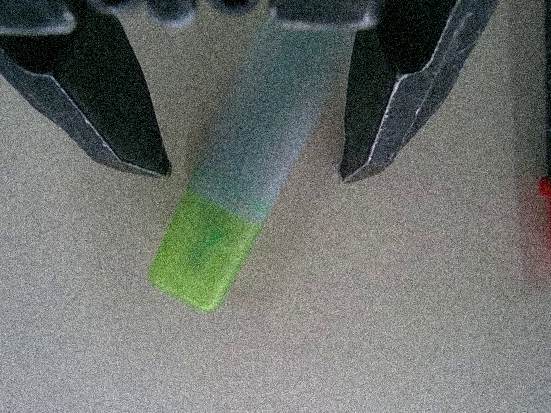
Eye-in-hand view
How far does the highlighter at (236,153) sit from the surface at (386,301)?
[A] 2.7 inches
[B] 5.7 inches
[A]
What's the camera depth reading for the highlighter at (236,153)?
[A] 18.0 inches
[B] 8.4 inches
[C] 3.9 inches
[C]
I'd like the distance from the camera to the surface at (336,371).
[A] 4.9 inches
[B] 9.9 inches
[A]
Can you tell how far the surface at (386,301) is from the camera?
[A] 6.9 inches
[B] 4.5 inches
[B]
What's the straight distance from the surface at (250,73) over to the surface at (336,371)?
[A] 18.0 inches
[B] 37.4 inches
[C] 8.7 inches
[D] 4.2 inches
[D]
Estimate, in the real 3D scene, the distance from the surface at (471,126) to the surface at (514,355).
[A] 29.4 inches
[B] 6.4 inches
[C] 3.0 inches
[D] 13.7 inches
[C]
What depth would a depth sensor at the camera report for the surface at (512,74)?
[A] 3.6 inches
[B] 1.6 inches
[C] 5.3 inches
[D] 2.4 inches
[A]
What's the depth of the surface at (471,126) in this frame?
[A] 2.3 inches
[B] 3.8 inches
[B]
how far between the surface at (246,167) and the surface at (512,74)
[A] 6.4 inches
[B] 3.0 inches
[B]
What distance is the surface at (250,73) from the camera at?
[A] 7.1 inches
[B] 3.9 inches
[B]
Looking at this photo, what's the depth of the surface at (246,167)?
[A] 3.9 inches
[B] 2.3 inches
[A]
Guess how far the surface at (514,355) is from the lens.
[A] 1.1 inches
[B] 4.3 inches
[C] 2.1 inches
[B]
